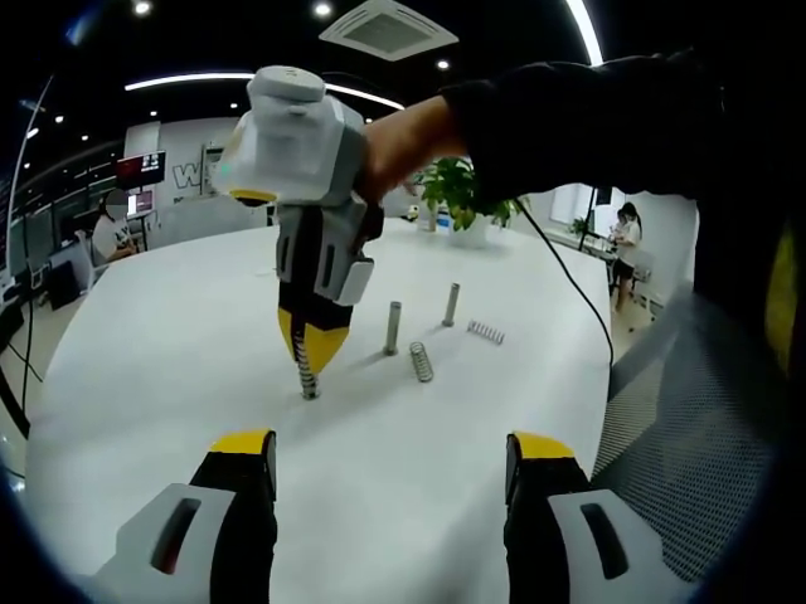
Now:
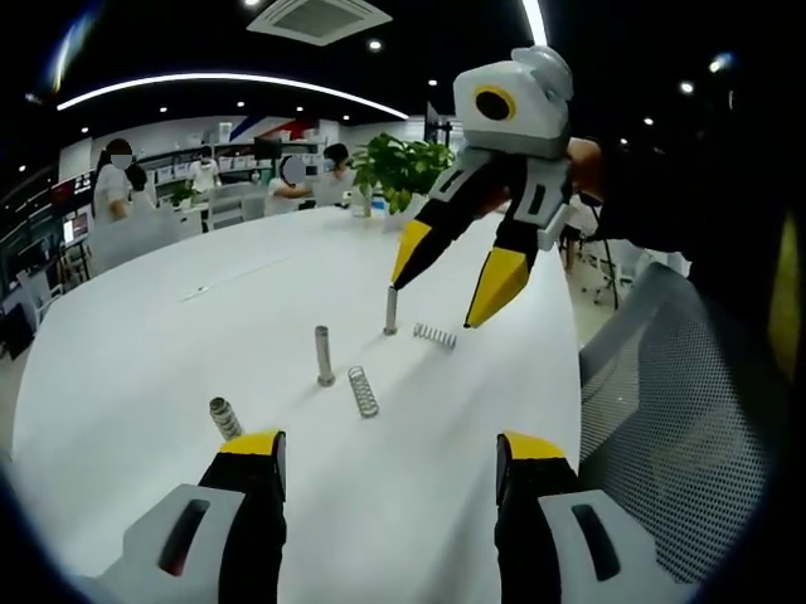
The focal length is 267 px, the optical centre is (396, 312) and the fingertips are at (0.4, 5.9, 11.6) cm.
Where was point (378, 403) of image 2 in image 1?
[433, 373]
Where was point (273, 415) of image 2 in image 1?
[342, 374]
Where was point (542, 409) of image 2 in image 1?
[569, 408]
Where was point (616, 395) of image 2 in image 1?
[640, 406]
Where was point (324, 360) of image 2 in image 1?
[393, 331]
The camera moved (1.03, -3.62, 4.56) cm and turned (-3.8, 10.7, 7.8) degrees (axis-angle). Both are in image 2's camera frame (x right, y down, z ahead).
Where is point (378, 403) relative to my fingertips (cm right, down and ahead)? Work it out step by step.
Match in image 1: (433, 373)
Lens distortion: small
With the camera's turn undone = (433, 373) rotated by (3.8, -10.7, -7.8) degrees = (389, 352)
Parallax in y = 352 - 403 = -51 px
Pixels from centre = 352 - 312 = 40 px
Depth = (focal length * move down - pixels from centre * move ahead) / parallax = (267 * (-3.62) - 40 * 4.56) / (-51) = (-966.54 - 182.4) / (-51) = -1148.94 / (-51) = 22.5 cm
Right of the camera ~ -1.6 cm
Down from the camera ~ 8.0 cm
From the fingertips = (right, down, depth) - fingertips = (-1.6, 8.0, 22.5) - (0.4, 5.9, 11.6) = (-2.0, 2.1, 10.9) cm
Would closing now pinch that exact spot? no
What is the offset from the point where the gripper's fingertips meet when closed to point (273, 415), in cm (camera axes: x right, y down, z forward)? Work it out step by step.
Match in image 1: (342, 374)
Lens distortion: too large to triangulate
Depth by eye ~ 19.5 cm
Right of the camera ~ -10.3 cm
Down from the camera ~ 8.7 cm
From the fingertips = (right, down, depth) - fingertips = (-10.3, 8.7, 19.5) - (0.4, 5.9, 11.6) = (-10.7, 2.8, 7.9) cm
Would closing now pinch that exact spot? no
